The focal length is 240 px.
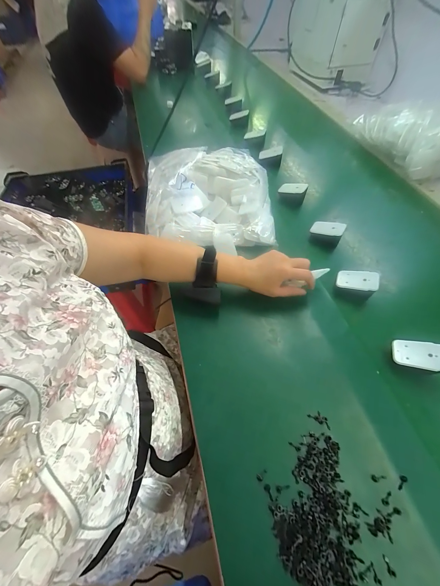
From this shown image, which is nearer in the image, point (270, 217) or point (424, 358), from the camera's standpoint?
point (424, 358)

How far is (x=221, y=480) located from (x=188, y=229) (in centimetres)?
42.2

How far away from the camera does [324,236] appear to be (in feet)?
1.716

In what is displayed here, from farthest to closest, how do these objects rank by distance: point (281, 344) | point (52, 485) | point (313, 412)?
point (281, 344)
point (313, 412)
point (52, 485)

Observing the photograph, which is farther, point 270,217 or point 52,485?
point 270,217

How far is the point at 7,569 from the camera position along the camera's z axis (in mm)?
139

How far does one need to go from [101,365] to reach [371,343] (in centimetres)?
41.4

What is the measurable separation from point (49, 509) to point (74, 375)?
89 millimetres

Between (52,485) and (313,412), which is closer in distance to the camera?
(52,485)

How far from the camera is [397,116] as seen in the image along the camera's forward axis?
61.9 centimetres

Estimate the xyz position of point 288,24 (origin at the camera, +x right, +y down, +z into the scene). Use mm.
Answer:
(277, -1081, 955)

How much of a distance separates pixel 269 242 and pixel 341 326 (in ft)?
0.719

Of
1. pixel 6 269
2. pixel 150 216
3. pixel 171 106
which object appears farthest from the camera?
pixel 171 106

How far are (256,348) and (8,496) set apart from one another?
0.329 metres

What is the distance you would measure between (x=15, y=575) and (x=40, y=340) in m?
0.141

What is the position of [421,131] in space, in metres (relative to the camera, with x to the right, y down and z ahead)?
(0.491, -0.393, 0.578)

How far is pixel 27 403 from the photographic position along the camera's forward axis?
0.523 feet

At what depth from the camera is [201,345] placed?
0.428 m

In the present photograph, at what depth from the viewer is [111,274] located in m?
0.359

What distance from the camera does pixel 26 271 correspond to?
0.204m

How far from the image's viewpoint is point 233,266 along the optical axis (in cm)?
41.5

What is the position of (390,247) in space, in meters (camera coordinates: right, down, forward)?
(0.500, -0.133, 0.698)

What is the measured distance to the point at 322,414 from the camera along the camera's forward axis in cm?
34.9
